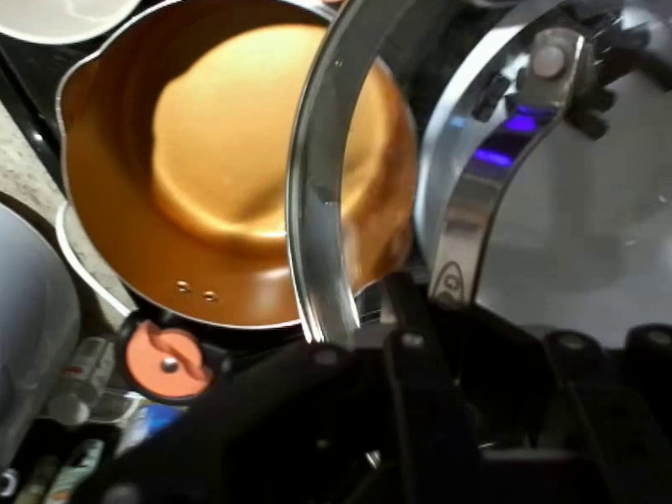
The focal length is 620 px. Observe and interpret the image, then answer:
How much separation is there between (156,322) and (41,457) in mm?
400

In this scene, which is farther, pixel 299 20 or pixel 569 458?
pixel 299 20

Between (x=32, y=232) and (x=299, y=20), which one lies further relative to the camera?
(x=32, y=232)

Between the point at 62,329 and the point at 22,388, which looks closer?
the point at 22,388

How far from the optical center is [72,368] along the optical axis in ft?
1.999

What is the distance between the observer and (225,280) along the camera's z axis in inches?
19.11

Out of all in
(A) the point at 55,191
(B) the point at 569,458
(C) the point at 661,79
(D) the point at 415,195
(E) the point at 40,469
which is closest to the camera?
(B) the point at 569,458

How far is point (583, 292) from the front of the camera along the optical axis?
0.518m

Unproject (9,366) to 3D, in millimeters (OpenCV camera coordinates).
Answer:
(-265, 93, 491)

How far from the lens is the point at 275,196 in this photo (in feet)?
1.760

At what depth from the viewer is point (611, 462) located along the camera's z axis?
8.8cm

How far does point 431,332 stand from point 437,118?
282mm

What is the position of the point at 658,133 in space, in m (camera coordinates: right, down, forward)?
(0.259, -0.096, 0.511)

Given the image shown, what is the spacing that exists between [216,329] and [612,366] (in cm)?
35.2

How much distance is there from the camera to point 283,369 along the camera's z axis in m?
0.116

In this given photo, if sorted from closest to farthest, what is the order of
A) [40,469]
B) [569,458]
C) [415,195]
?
1. [569,458]
2. [415,195]
3. [40,469]

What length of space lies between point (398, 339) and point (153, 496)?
0.195 feet

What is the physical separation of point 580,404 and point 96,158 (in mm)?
394

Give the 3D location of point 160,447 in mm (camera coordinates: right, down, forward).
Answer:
(-27, 30, 94)

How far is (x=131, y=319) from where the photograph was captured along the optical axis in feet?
1.389

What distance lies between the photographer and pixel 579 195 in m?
0.539

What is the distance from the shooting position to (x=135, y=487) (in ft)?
0.283

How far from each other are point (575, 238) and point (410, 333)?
449mm
